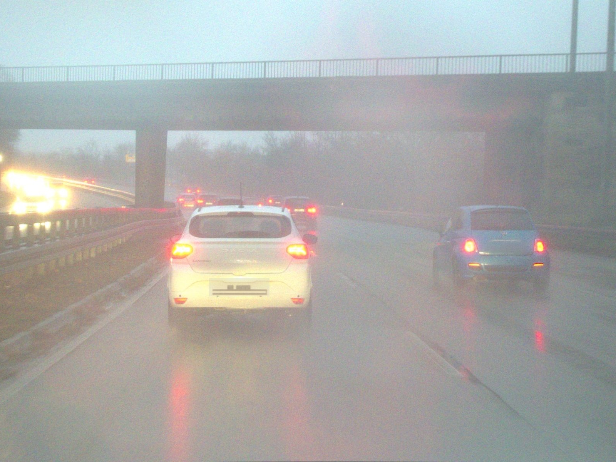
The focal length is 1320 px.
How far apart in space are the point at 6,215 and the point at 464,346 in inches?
412

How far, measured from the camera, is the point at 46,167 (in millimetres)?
12521

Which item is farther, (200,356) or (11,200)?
(200,356)

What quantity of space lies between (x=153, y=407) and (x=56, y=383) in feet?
6.72

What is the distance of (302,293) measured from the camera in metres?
14.6

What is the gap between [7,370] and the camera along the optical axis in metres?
12.3

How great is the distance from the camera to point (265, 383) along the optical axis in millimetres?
14433

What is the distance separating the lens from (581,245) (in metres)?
21.2

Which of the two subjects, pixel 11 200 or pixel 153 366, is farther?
pixel 153 366

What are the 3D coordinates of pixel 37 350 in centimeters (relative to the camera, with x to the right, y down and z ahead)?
(-258, 113, 1258)

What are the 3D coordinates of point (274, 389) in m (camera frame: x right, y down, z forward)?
(-0.37, 1.73, 14.47)

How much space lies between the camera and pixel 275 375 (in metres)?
14.5

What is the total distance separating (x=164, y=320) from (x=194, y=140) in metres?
1.99

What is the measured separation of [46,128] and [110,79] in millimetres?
766

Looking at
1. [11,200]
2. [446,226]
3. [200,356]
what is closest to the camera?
[11,200]

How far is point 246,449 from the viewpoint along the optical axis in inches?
569

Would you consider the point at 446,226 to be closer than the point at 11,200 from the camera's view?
No

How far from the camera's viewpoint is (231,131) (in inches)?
576

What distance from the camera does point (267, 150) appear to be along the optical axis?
1455 cm

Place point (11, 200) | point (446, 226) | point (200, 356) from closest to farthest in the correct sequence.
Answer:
point (11, 200)
point (200, 356)
point (446, 226)

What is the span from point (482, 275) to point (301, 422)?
7.53 meters

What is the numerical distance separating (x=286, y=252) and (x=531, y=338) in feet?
25.6

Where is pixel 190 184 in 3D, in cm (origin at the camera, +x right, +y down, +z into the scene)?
(-130, -51, 1461)
